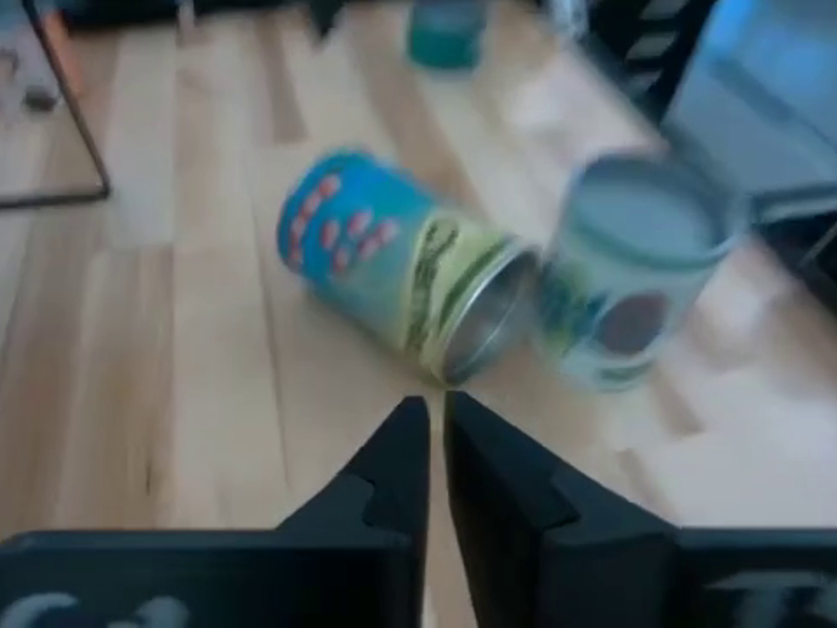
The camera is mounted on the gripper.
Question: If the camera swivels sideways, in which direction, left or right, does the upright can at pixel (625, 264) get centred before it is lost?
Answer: right

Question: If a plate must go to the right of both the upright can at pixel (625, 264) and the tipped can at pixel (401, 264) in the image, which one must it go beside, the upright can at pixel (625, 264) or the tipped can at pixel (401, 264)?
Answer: the upright can

